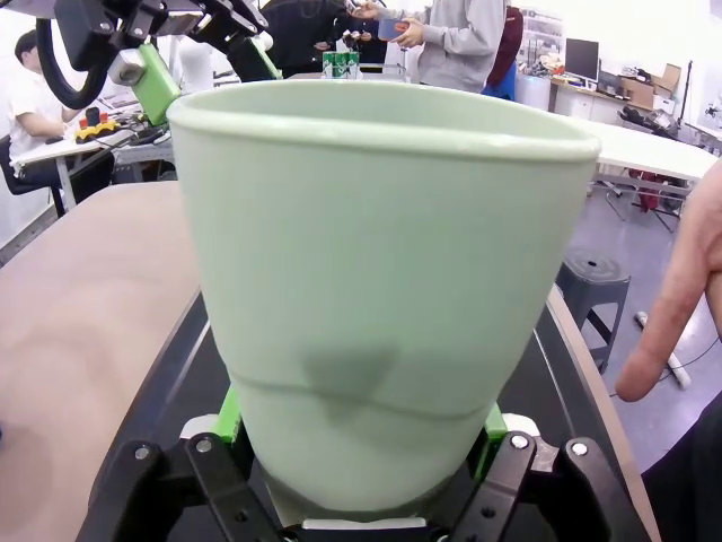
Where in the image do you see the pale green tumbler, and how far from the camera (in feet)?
379,283, 0.2 ft
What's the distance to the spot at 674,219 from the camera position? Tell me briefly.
Somewhere near 8.9 ft.
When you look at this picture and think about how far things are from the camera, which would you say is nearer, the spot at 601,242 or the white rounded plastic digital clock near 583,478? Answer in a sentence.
This image doesn't seem to have a white rounded plastic digital clock in it.
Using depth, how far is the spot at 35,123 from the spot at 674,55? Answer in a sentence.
I'd say 16.8 ft.
